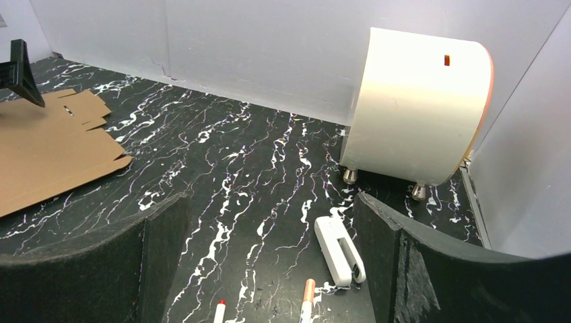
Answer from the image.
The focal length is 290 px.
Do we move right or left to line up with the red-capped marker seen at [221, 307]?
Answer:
Left.
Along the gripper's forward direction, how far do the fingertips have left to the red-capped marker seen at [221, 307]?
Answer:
Roughly 0.9 cm.
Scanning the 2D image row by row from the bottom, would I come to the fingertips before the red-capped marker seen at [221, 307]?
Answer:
No.
